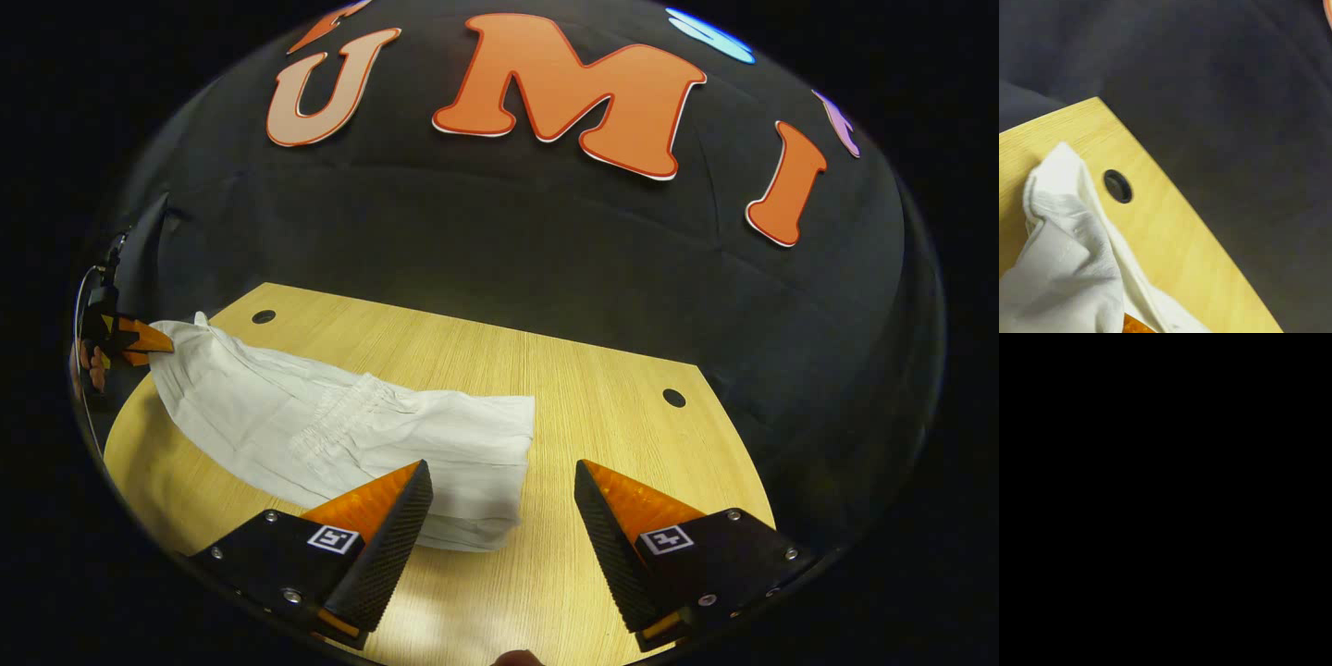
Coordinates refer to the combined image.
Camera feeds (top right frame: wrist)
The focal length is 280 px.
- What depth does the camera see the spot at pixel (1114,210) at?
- It's roughly 34.3 cm from the lens.
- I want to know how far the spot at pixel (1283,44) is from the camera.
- Somewhere near 30.6 cm.
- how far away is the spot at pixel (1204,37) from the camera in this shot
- I'd say 32.8 cm.
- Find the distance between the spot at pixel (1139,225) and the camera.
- The spot at pixel (1139,225) sits about 36.3 cm away.
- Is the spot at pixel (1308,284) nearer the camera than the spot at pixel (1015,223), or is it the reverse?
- Should be the spot at pixel (1015,223).
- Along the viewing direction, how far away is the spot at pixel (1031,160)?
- 27.9 cm.
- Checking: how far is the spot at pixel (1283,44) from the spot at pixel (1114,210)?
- That's roughly 33.8 cm.
